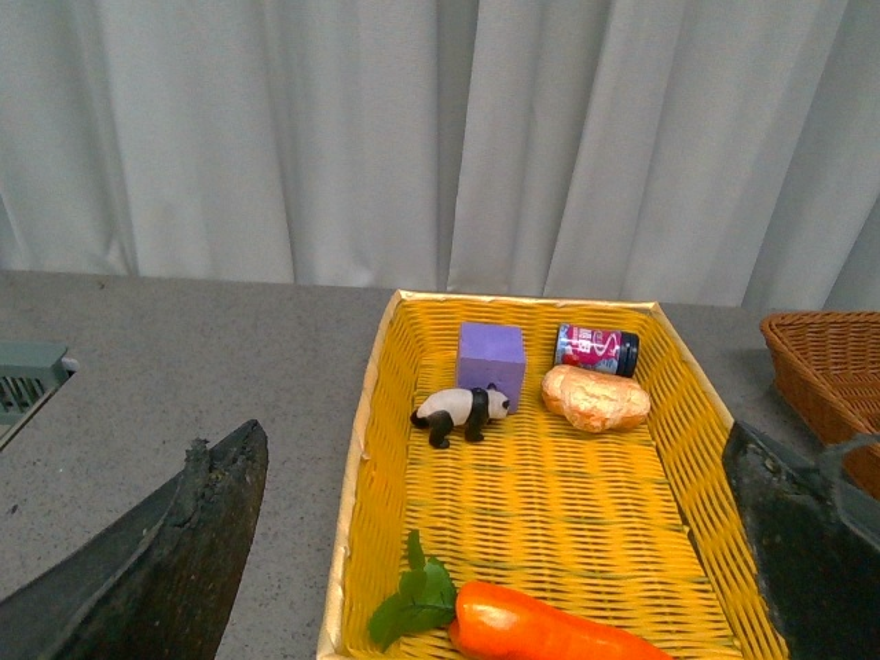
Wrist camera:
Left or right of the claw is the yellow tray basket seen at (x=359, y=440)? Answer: Hmm, left.
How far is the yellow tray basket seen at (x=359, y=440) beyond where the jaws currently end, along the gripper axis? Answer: About 224 millimeters along the axis.
